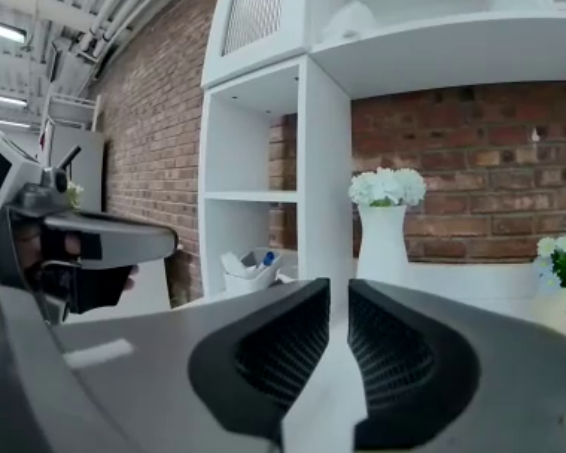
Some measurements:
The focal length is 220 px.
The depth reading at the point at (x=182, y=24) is 109.5 cm.
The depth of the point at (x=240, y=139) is 57.2 cm.
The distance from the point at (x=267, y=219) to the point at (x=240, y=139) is 24.9 cm.
